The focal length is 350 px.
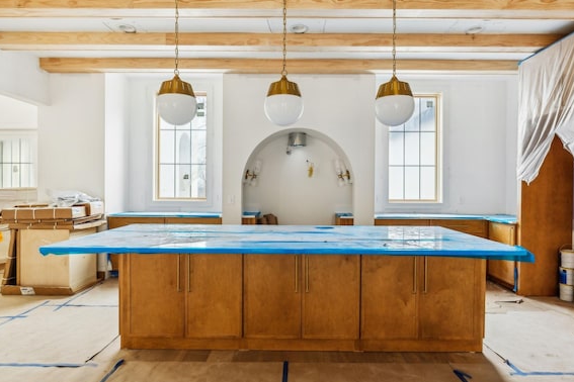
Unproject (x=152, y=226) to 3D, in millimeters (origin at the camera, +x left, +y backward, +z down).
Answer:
(1300, -3426, 347)

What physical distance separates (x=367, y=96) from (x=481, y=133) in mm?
2101

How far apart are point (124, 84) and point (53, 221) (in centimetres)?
244

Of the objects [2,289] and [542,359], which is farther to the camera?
[2,289]

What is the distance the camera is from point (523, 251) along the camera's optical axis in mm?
2326

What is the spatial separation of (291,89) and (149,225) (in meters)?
1.96

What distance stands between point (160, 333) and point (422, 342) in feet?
7.05

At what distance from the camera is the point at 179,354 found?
2.86 m

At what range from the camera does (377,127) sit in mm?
5776

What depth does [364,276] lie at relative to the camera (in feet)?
9.39

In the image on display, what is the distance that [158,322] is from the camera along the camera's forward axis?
2.91m

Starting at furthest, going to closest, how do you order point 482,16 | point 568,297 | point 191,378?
point 568,297
point 482,16
point 191,378

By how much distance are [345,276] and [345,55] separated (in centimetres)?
310

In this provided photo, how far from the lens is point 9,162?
6.25m

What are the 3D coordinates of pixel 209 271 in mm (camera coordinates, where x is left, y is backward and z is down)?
(636, -2893, 657)

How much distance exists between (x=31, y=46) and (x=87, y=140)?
139 centimetres

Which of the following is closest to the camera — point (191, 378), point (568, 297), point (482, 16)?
point (191, 378)

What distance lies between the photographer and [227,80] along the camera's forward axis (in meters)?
5.18

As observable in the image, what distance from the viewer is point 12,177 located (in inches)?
249

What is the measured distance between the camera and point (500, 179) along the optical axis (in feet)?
18.9

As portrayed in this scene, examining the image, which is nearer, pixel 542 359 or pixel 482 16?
pixel 542 359

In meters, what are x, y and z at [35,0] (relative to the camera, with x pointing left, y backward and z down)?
(2.28, -3.24, -1.73)

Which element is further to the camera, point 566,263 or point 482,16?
point 566,263
